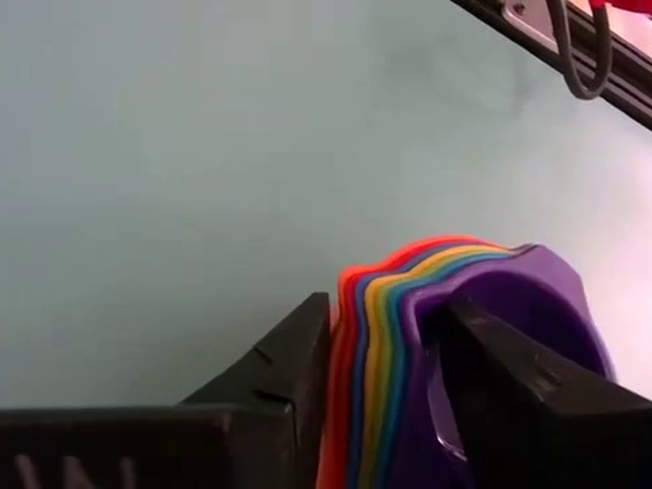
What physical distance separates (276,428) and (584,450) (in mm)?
36

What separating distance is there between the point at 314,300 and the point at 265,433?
0.051m

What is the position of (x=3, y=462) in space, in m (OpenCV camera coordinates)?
(-0.026, 0.017, 0.037)

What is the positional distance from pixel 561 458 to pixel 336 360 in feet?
0.164

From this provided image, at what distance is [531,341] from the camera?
0.251 feet

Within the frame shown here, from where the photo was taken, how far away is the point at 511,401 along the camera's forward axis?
0.066 metres

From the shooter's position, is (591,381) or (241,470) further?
(591,381)

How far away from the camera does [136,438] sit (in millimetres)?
36

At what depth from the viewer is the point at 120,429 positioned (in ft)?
0.117

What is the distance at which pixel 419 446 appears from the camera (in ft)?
0.284

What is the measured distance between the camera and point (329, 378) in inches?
3.62

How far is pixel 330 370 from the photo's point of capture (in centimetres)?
9.3

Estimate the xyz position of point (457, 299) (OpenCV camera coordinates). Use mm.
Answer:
(29, 12, 98)

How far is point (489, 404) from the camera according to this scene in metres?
0.074

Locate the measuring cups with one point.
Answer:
(390, 306)
